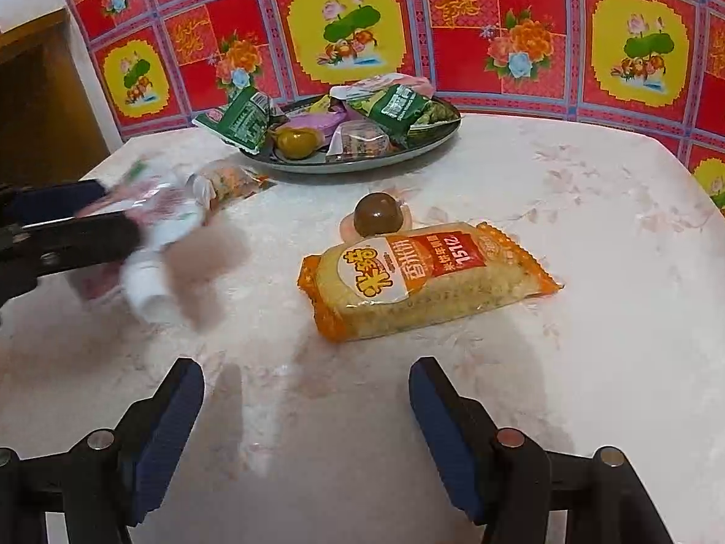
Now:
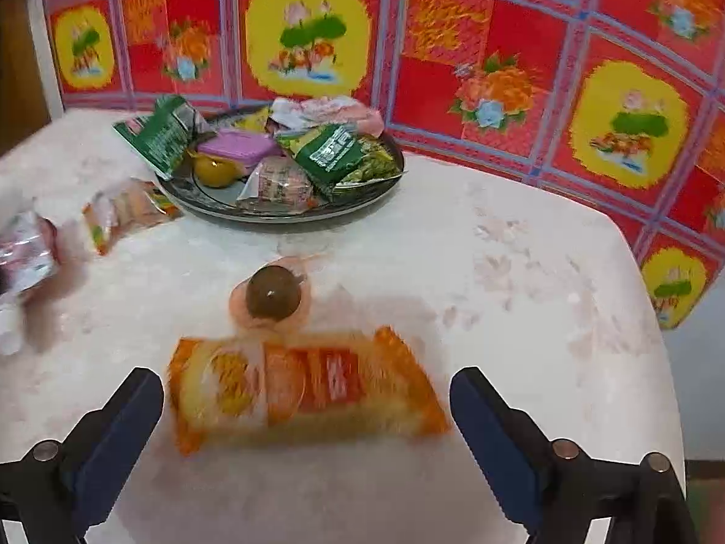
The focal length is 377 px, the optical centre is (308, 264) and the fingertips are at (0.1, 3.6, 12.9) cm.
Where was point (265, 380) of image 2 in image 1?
[396, 259]
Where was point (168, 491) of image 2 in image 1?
[317, 391]
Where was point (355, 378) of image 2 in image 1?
[473, 248]
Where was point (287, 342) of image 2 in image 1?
[405, 234]
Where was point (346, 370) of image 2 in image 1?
[464, 244]
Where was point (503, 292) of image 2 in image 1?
[572, 194]
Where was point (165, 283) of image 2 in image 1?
[273, 234]
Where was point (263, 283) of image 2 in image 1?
[368, 208]
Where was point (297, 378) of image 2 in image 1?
[423, 254]
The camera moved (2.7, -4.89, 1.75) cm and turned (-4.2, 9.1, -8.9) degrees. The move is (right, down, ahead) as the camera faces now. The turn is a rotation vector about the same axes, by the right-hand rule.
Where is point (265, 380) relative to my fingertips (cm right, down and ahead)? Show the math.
Same point in image 1: (396, 259)
Lens distortion: small
Corrected for the turn = (396, 259) rotated by (4.2, -9.1, 8.9) degrees = (337, 241)
Parallax in y = 241 - 380 = -139 px
Pixels from centre = 241 - 264 = -23 px
Depth = (focal length · move down - pixels from centre · move ahead) / parallax = (377 · (-4.89) - (-23) · 1.75) / (-139) = (-1843.53 - (-40.25)) / (-139) = -1803.28 / (-139) = 13.0 cm
Right of the camera = (x - centre x) · depth / focal length = (265 - 308) · 13.0 / 377 = -1.5 cm
Down from the camera = (y - centre y) · depth / focal length = (380 - 264) · 13.0 / 377 = 4.0 cm
From the fingertips = (right, down, depth) - fingertips = (-1.5, 4.0, 13.0) - (0.1, 3.6, 12.9) = (-1.6, 0.4, 0.1) cm
Would the fingertips close on that exact spot? yes
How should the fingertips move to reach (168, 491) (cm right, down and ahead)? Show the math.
Same point in image 1: (317, 391)
Lens distortion: too large to triangulate
Depth ≈ 11.4 cm
Right of the camera ≈ -5.1 cm
Down from the camera ≈ 8.4 cm
From the fingertips = (right, down, depth) - fingertips = (-5.1, 8.4, 11.4) - (0.1, 3.6, 12.9) = (-5.2, 4.8, -1.5) cm
Would the fingertips close on that exact spot? no
